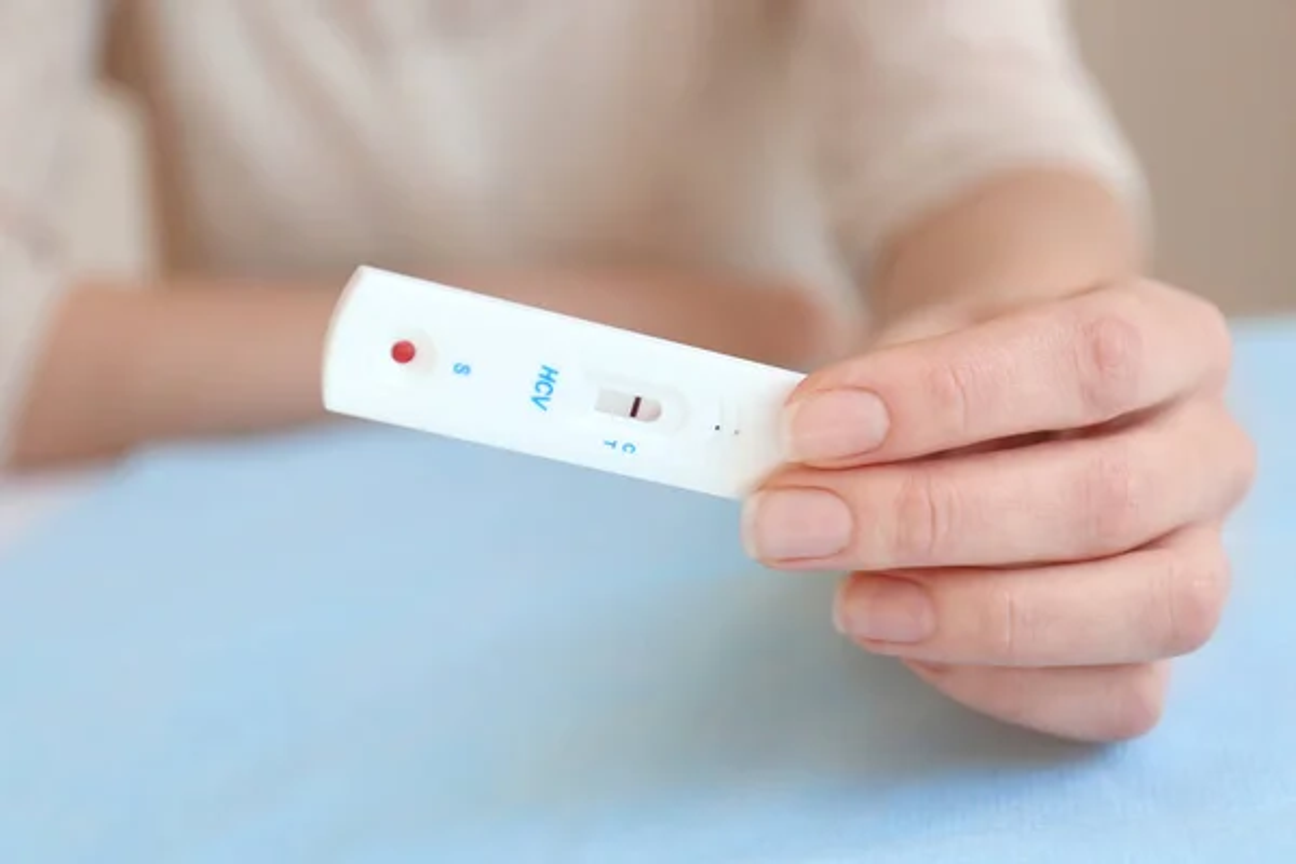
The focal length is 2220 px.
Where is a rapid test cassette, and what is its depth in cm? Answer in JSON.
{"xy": [554, 385], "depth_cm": 28.4}
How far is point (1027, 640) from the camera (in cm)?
29.3
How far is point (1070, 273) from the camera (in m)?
0.370
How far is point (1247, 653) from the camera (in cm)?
33.1
